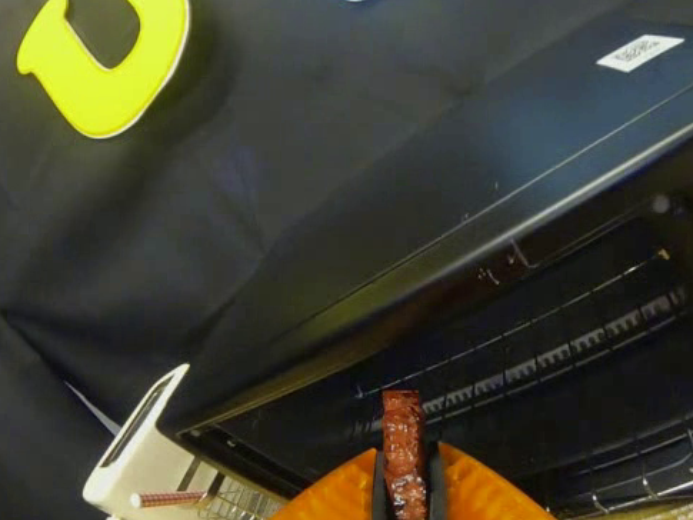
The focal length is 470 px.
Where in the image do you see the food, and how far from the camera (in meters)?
(405, 463), 0.115 meters

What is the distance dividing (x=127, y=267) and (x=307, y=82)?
1.276 feet

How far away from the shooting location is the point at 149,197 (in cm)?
54.5

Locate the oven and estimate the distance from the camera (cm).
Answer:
(567, 206), 9.0 cm

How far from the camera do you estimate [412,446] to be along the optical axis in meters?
0.121

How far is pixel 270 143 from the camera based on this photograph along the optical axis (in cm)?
47.2

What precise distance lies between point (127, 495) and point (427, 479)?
11.97 inches

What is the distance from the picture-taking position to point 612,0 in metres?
0.307

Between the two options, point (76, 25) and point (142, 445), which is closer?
point (142, 445)

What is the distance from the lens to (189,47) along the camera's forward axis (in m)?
0.443

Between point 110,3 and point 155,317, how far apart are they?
49.7cm

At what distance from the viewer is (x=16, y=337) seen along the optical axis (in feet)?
2.453

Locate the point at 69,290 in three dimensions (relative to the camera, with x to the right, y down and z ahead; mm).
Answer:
(-461, 57, 664)

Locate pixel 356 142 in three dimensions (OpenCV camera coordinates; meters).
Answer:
(0.008, -0.133, 0.447)

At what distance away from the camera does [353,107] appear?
431 mm

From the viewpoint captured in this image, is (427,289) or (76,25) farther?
(76,25)

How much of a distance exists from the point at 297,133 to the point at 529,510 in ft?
1.439

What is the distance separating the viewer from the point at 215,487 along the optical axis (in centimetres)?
32.0

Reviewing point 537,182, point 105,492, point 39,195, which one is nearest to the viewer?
point 537,182
